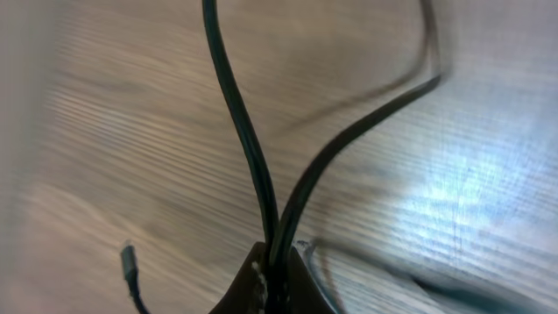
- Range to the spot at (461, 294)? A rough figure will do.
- 0.18 metres.
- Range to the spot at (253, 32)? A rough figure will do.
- 0.22 metres.
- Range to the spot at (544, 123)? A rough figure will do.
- 0.17 metres.
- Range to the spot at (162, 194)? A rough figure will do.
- 0.24 metres.
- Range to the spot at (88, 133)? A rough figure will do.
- 0.27 metres.
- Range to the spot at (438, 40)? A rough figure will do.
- 0.19 metres.
